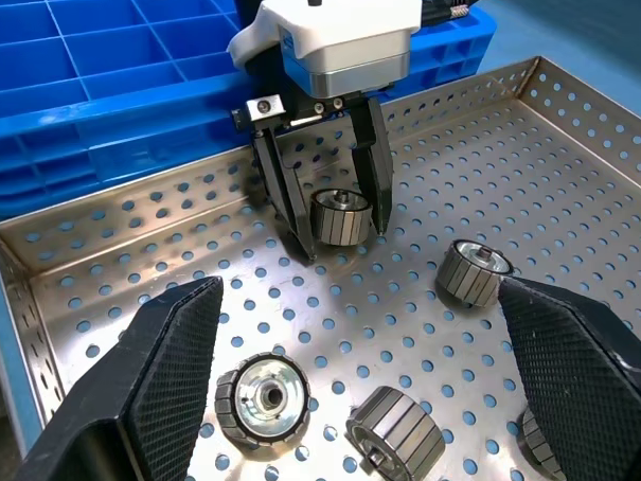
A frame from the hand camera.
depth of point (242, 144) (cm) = 27
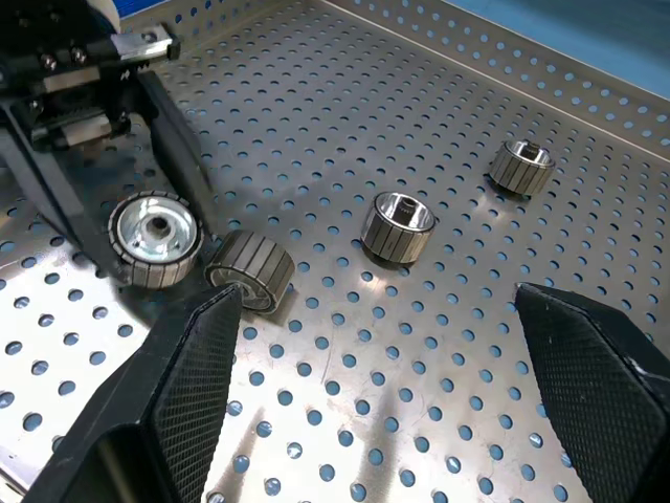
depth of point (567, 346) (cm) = 8
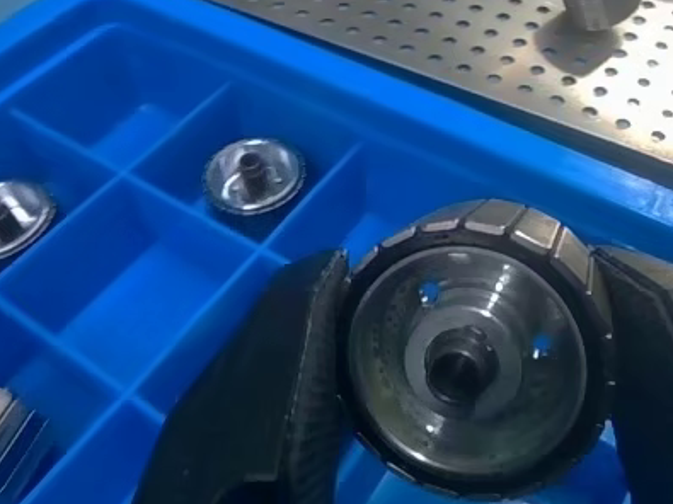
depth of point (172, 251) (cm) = 23
